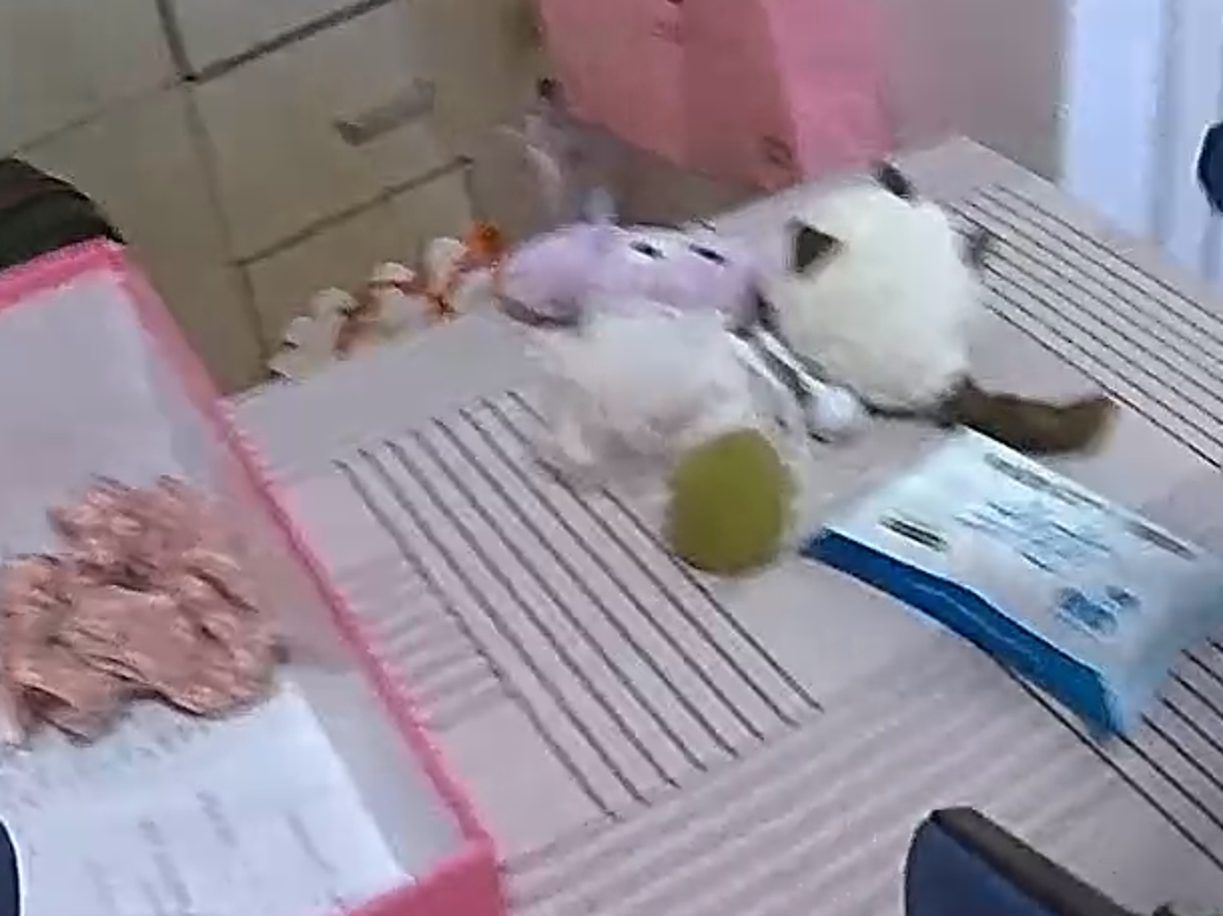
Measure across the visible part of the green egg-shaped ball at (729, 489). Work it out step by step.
Real span ~ 4.6 cm
Opposite edges: (729, 433), (729, 576)
Span in pixels = 576 - 433 = 143 px
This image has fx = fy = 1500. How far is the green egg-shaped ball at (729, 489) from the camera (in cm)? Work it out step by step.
Distance = focal length * real span / span in pixels = 1500 * 4.6 / 143 = 48.3 cm
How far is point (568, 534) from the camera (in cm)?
50.5
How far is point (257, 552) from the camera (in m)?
0.419
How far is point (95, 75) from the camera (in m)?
1.178
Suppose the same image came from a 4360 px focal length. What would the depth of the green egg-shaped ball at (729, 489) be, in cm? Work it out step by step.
Distance = focal length * real span / span in pixels = 4360 * 4.6 / 143 = 140.3 cm
